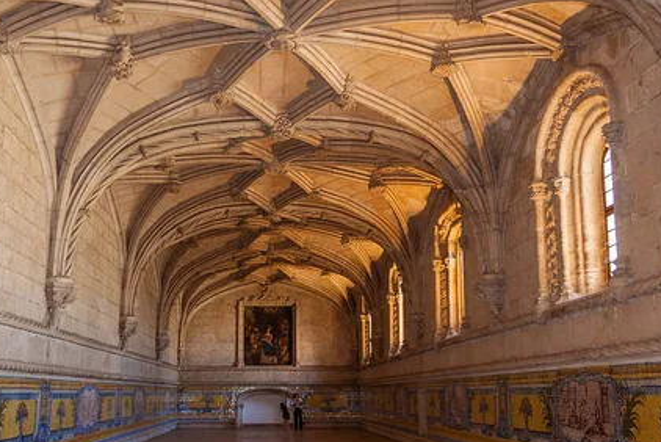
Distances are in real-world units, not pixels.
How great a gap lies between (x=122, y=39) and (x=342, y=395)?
72.5ft

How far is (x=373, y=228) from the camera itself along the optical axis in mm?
19663

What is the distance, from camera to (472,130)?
1251cm

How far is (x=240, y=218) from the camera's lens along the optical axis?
2112 cm

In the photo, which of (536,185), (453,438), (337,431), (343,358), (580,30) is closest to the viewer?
(580,30)

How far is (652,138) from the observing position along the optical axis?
7.89 m

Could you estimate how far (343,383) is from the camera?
3071 centimetres

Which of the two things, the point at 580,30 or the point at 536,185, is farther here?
the point at 536,185

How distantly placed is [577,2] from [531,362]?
463 centimetres

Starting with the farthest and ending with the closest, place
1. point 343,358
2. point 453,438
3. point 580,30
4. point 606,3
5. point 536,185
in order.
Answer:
1. point 343,358
2. point 453,438
3. point 536,185
4. point 580,30
5. point 606,3

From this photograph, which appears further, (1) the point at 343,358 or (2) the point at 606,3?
(1) the point at 343,358

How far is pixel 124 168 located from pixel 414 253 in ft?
24.2

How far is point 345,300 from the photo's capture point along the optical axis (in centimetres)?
3111

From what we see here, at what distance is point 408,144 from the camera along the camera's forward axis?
1378 cm

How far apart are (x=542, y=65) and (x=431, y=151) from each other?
117 inches

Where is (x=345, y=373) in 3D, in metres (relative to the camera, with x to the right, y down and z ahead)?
(0.57, 5.93, 30.96)

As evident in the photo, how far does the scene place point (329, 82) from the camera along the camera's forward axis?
469 inches

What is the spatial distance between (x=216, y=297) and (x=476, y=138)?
67.6ft

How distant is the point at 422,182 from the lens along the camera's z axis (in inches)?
636

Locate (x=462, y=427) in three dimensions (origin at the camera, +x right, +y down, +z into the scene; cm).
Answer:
(236, 368, 1431)

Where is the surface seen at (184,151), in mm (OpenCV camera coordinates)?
(-2674, -1270, 14569)

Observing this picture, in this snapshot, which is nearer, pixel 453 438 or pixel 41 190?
pixel 41 190

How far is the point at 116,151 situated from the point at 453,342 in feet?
23.4
